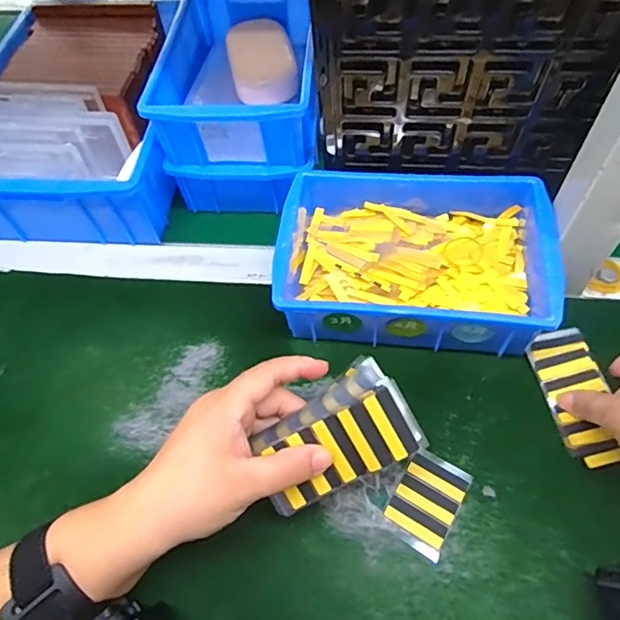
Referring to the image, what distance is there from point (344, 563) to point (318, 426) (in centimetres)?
10.0

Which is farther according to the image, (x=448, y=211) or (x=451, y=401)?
(x=448, y=211)

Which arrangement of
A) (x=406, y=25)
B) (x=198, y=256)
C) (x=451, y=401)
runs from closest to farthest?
(x=406, y=25) < (x=451, y=401) < (x=198, y=256)

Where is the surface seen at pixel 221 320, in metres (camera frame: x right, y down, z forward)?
(-0.075, 0.009, 0.423)

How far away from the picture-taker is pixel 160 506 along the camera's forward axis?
26.3 centimetres

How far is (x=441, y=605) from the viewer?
304mm

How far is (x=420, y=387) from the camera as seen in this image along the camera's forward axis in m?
0.376

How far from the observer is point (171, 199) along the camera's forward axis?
0.495 metres

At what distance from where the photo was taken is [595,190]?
0.317m

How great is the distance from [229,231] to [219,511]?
0.335 m

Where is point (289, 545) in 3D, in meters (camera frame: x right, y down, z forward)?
(-0.013, 0.152, 0.325)

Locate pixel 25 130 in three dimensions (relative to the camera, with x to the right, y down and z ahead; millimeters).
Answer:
(-259, -163, 458)

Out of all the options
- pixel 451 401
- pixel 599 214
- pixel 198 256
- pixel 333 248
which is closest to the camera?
pixel 599 214

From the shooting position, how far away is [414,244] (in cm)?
41.4

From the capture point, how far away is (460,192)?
16.30 inches

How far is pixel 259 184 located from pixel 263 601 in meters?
0.325

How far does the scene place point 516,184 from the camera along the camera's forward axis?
397 mm

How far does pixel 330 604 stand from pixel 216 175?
0.342 metres

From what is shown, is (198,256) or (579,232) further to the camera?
(198,256)

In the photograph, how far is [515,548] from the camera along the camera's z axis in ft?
1.042

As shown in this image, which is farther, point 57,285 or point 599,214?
point 57,285

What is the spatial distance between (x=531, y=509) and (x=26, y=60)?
63.1 cm

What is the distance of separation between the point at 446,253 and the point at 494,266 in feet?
0.129
